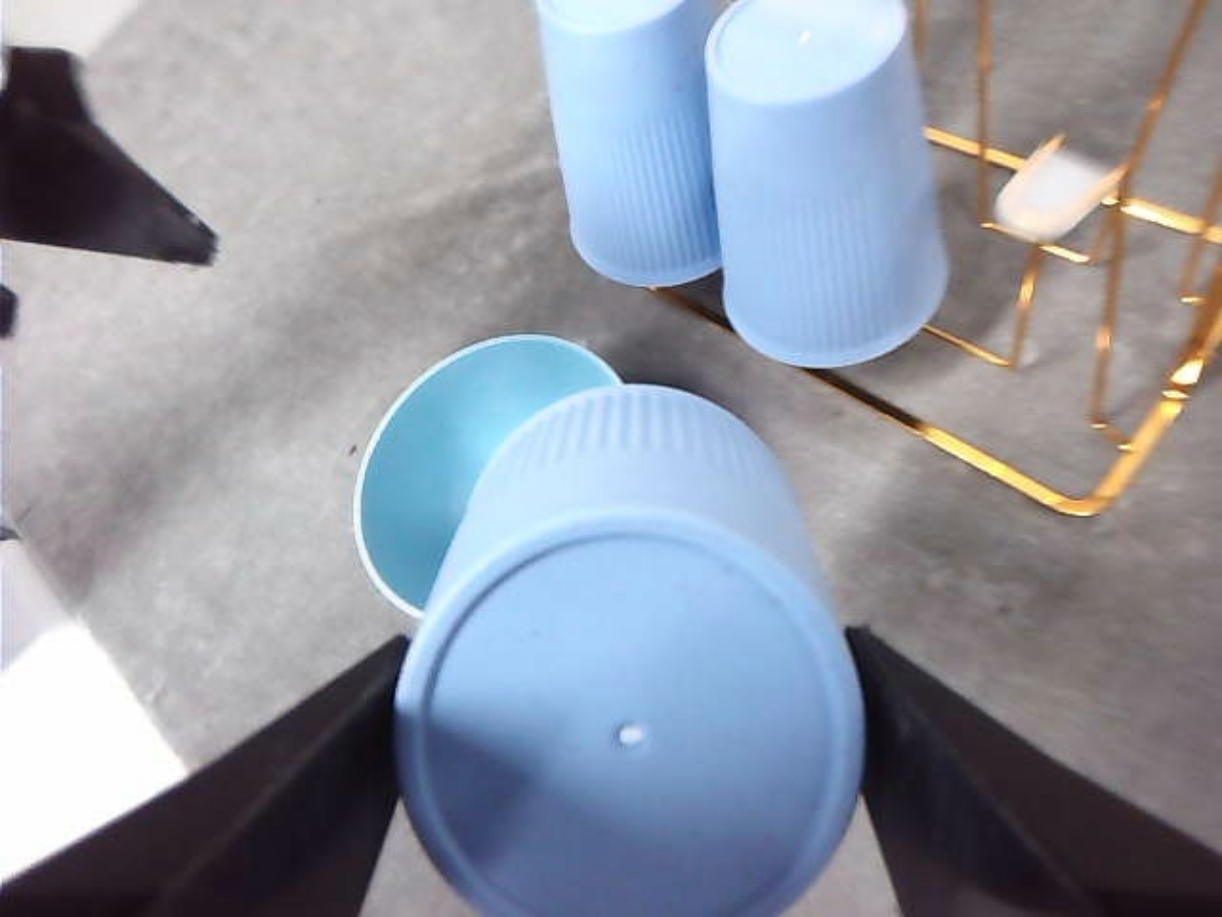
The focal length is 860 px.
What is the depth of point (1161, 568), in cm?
28.6
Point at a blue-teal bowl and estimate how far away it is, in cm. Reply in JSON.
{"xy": [449, 470], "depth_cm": 36.9}
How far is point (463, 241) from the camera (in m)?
0.463
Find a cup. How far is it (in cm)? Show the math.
Position in the image: (632, 671)
Opposite edges: (411, 647), (846, 647)
Size in the image = 846 - 411 = 435 px
Actual size ≈ 4.9 cm
Depth = focal length * actual size / size in the image = 860 * 4.9 / 435 = 9.7 cm
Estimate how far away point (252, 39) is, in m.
0.617
